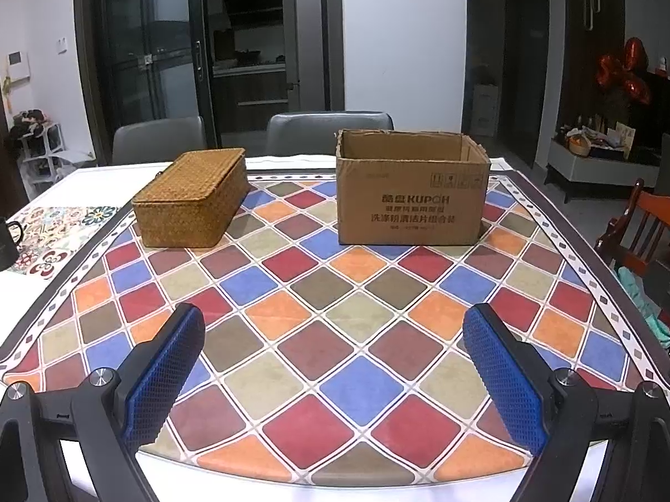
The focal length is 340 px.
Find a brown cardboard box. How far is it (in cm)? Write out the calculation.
Pixel: (407, 188)
Opposite edges: (336, 186), (486, 187)
Apparent size = sqrt((486 - 336)^2 + (187 - 186)^2) = 150 px
True size ≈ 22.7 cm
Distance from the camera = focal length * true size / apparent size = 340 * 22.7 / 150 = 51.5 cm
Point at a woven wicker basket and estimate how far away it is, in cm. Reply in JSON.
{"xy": [187, 208], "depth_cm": 52.2}
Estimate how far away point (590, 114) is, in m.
2.143
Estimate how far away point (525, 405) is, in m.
0.064
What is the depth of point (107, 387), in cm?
6.2
